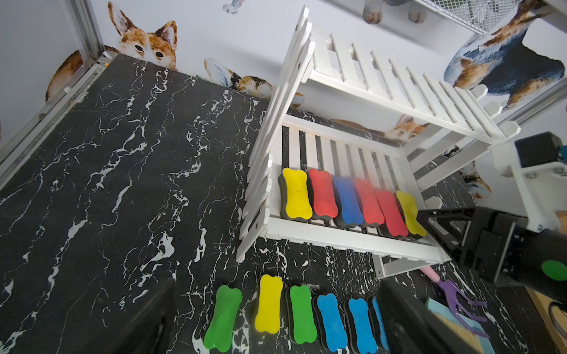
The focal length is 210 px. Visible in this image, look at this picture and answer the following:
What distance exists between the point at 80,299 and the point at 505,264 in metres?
0.493

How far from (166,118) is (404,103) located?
45.0 centimetres

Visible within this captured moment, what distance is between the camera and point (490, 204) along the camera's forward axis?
2.359 feet

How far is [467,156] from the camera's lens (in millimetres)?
326

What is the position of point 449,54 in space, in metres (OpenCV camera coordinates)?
(0.418, -0.290, 0.534)

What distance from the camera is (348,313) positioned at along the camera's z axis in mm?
379

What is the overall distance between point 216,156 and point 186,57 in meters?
0.288

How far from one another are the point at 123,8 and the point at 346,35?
1.676ft

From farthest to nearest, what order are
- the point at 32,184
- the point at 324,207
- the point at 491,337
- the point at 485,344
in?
1. the point at 491,337
2. the point at 485,344
3. the point at 32,184
4. the point at 324,207

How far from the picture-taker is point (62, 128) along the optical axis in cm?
37.0

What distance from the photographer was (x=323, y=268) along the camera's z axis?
40.8 cm

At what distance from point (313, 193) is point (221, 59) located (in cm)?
44.5

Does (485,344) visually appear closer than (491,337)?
Yes

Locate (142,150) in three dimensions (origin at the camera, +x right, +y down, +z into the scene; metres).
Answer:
(-0.271, -0.047, 0.401)

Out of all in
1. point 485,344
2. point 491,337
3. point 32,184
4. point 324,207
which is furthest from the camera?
point 491,337

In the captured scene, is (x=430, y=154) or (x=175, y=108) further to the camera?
(x=175, y=108)

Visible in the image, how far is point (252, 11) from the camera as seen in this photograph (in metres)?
0.456

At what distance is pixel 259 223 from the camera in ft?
0.818

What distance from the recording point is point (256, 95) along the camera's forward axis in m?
0.626

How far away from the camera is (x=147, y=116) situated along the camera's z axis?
1.455 feet

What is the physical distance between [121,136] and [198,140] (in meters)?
0.138

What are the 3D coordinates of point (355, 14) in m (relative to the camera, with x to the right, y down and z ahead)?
(0.160, -0.339, 0.464)

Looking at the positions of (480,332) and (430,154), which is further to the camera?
(480,332)
